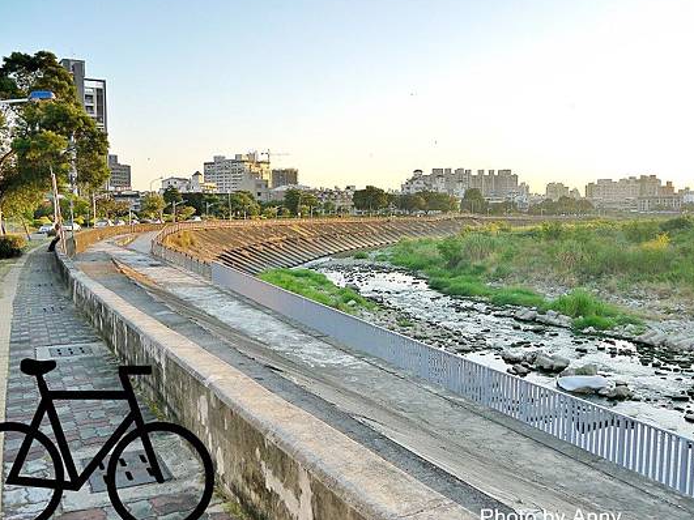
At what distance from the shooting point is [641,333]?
27142 mm

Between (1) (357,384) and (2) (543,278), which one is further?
(2) (543,278)

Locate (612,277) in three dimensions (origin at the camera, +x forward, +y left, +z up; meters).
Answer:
(42.29, -16.61, -1.10)

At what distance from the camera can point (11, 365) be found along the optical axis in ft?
31.7

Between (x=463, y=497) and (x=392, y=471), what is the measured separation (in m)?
0.85

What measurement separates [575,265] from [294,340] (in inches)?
1292

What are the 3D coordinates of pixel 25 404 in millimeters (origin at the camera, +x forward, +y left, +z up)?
(7630, 3659, -1644)

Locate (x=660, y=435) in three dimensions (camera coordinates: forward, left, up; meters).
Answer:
(8.86, -4.10, -2.30)

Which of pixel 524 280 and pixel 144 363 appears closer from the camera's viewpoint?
pixel 144 363

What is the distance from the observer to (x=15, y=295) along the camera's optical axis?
17978mm

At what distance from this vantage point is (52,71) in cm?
3689

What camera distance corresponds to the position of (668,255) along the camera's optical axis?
44.3 meters

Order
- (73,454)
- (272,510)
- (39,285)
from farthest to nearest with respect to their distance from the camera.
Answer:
(39,285)
(73,454)
(272,510)

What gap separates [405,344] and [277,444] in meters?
10.4

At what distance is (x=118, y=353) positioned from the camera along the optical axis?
9.46m

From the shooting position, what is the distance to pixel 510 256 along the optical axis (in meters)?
52.5

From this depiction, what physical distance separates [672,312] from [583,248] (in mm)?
15407

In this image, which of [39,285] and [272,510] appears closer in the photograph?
[272,510]

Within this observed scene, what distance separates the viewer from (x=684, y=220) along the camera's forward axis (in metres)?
71.0

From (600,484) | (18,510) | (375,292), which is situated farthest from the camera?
(375,292)

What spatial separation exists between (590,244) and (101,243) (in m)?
33.7

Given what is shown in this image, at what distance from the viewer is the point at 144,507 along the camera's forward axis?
16.1ft

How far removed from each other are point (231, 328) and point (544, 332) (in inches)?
584
